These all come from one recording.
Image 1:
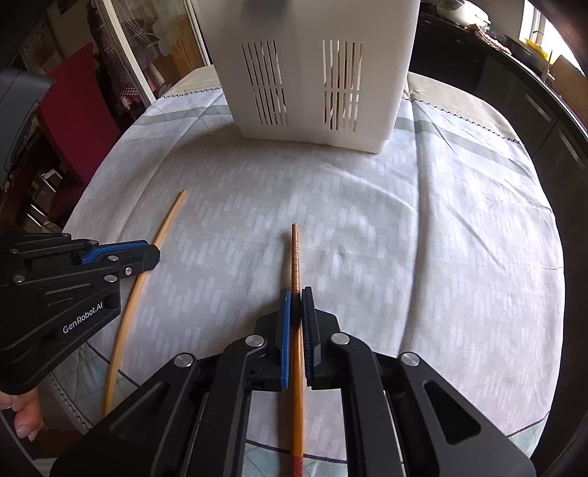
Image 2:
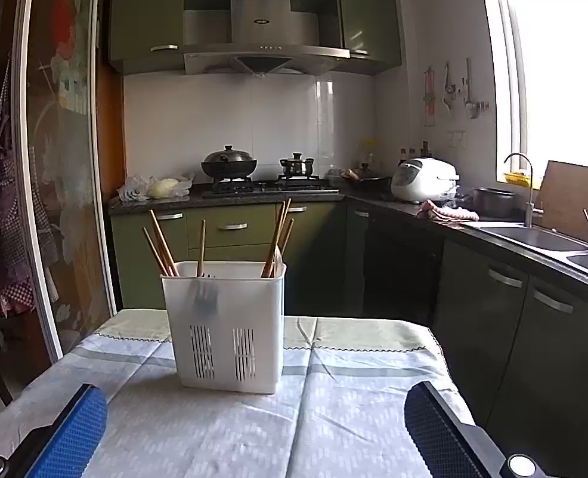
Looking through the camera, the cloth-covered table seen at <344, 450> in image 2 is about 33 centimetres away.
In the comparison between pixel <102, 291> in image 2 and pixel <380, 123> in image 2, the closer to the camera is pixel <102, 291> in image 2.
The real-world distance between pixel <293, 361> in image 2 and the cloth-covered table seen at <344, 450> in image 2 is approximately 19 centimetres.
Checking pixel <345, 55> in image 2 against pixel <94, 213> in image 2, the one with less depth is pixel <94, 213> in image 2.
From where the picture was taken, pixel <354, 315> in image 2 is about 198 centimetres away.
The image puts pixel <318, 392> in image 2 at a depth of 43 centimetres.
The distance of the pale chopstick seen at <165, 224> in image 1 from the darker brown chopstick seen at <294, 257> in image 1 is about 11 centimetres.
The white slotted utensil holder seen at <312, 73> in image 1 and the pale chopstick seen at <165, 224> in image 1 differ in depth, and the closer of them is the white slotted utensil holder.
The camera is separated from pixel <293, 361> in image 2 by 51 centimetres.
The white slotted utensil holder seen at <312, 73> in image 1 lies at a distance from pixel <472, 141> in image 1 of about 20 centimetres.
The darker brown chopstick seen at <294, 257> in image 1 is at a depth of 14 centimetres.
